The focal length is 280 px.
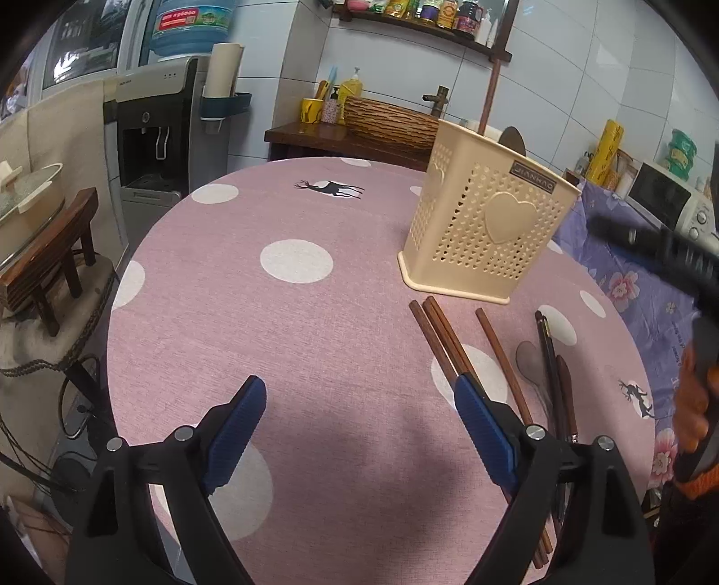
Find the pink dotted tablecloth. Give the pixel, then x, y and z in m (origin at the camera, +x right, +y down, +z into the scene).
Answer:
[292,342], at (-0.048, 0.028, 0.189)

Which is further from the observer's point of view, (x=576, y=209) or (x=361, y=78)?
(x=361, y=78)

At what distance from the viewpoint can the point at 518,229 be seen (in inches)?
8.43

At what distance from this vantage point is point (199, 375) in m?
0.151

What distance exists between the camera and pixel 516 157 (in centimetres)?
16.6

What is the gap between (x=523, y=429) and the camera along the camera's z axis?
6.8cm

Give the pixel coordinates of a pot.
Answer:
(30, 213)

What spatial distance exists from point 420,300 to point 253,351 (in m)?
0.154

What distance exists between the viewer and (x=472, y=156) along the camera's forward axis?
170 mm

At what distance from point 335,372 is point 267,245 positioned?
0.155 meters

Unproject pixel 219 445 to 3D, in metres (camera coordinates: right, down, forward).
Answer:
(-0.042, 0.043, 0.067)

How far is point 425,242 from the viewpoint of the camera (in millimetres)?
235

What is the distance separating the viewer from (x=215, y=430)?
70 millimetres

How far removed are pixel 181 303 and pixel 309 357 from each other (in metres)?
0.115

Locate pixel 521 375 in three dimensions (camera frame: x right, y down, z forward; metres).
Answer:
(0.145, 0.065, 0.212)

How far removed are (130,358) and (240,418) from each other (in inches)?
5.18

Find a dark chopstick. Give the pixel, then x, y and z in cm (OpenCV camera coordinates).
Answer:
(551, 360), at (18.8, 5.7, 22.0)

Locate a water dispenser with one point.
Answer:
(153, 130)

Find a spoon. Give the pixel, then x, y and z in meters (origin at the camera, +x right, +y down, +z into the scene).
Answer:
(528, 360), at (0.162, 0.056, 0.227)

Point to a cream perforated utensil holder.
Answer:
(488, 231)

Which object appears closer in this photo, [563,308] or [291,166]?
[563,308]

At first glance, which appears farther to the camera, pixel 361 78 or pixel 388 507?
pixel 361 78

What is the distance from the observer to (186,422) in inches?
5.01
